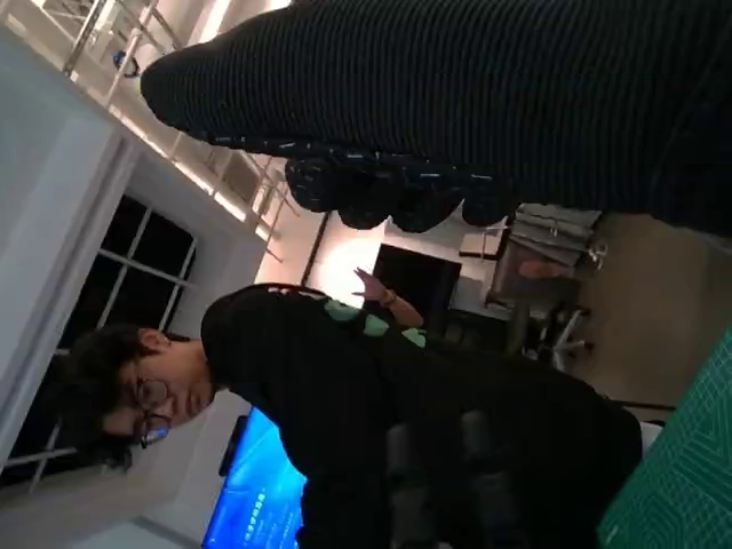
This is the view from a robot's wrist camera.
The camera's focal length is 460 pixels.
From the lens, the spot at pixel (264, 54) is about 3.4 in away.
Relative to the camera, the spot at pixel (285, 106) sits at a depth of 3.5 in.
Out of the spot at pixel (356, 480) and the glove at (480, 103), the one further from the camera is the spot at pixel (356, 480).
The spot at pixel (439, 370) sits 22.9 in from the camera.
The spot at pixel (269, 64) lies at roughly 3.4 in from the camera.
